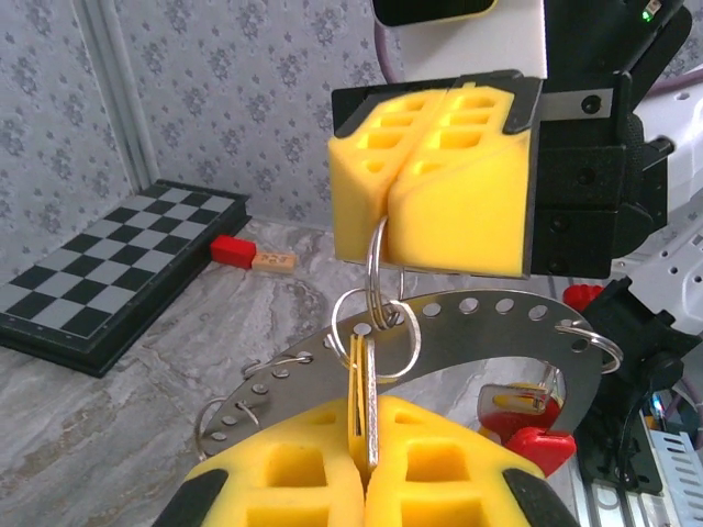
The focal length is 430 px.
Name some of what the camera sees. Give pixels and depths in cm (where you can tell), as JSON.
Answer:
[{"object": "small flat yellowish key", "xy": [368, 379], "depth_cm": 7.6}, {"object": "thin silvery wire keyring", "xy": [374, 281]}]

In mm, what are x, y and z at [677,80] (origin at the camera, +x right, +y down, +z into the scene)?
(194, -111, 258)

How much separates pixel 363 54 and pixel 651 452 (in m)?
0.603

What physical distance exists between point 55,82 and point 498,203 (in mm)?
767

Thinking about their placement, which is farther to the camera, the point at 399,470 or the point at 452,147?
the point at 452,147

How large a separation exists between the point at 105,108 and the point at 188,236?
311mm

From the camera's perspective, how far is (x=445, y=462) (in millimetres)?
71

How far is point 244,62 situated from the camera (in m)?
0.669

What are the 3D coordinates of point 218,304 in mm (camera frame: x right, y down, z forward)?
(-185, 54, 574)

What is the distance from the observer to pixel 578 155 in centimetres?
14.0

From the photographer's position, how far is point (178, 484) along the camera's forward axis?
0.390 m

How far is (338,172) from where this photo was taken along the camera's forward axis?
0.103 meters

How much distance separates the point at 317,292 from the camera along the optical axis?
0.600m

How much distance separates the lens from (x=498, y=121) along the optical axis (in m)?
0.102

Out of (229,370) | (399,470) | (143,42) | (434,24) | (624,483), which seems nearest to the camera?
(399,470)

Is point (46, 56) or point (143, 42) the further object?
point (143, 42)

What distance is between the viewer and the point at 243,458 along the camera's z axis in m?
0.067

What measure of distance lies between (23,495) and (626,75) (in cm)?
52.3
